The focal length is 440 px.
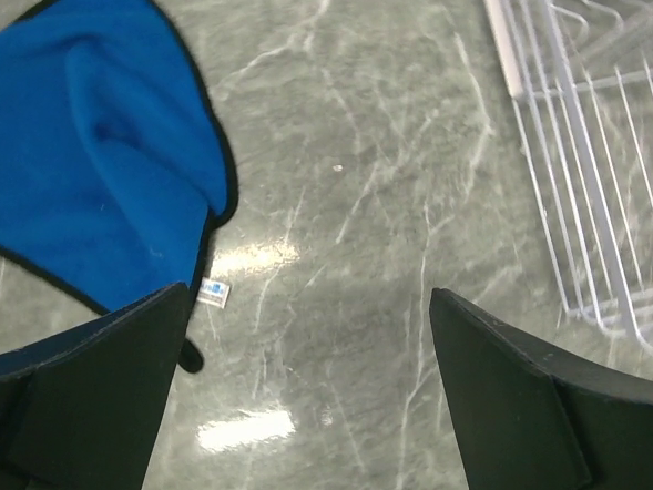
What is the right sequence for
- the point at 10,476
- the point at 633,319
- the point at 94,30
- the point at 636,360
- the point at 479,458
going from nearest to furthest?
the point at 10,476, the point at 479,458, the point at 633,319, the point at 94,30, the point at 636,360

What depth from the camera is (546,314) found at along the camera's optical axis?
0.39 m

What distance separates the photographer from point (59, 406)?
7.8 centimetres

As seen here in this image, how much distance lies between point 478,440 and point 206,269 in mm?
303

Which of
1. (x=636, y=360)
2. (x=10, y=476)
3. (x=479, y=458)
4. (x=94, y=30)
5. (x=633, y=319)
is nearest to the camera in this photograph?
(x=10, y=476)

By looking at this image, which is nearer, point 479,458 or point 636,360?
point 479,458

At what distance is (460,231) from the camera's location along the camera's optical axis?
390 millimetres

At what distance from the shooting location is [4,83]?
1.183 ft

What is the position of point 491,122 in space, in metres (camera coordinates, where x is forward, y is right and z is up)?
(0.400, 0.153, 0.113)

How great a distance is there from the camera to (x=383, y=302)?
380 millimetres

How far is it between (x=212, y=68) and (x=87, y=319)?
0.24m

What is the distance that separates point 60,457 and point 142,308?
4.2 centimetres

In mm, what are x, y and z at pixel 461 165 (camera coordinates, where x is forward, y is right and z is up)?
(395, 123, 72)

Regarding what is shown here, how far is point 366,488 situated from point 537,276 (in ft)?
0.78

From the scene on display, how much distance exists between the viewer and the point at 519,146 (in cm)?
40.0

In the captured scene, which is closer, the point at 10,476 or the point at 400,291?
the point at 10,476

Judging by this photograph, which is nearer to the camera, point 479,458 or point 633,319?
point 479,458

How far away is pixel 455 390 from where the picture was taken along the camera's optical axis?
12.1 cm

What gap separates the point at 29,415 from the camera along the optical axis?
0.232 ft

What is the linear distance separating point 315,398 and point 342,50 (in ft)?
1.02

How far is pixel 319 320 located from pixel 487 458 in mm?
281

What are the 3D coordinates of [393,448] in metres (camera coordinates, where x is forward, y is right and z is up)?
(0.371, 0.057, -0.175)

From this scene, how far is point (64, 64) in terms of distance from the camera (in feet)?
1.18
